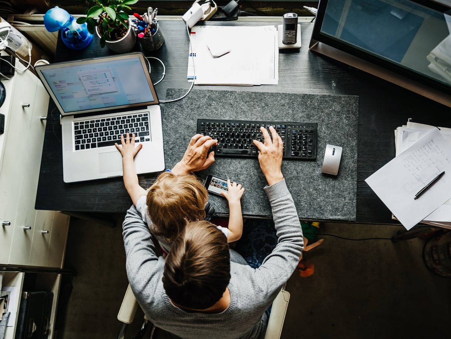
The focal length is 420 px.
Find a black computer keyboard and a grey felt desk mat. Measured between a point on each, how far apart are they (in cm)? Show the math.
Black computer keyboard: pixel (251, 131), depth ≈ 143.6 cm
Grey felt desk mat: pixel (294, 172), depth ≈ 141.2 cm
Gap across the image ≈ 19.9 cm
Depth gap = 143.6 - 141.2 = 2.4 cm
Straight-line distance = √(gap across the image² + depth gap²) = √(19.9² + 2.4²) = 20.0 cm
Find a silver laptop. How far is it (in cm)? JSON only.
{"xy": [105, 115], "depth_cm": 147.3}
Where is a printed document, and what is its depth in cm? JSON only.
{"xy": [239, 56], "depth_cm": 151.4}
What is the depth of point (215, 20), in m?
1.560
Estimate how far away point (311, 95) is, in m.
1.459
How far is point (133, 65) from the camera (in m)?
1.293
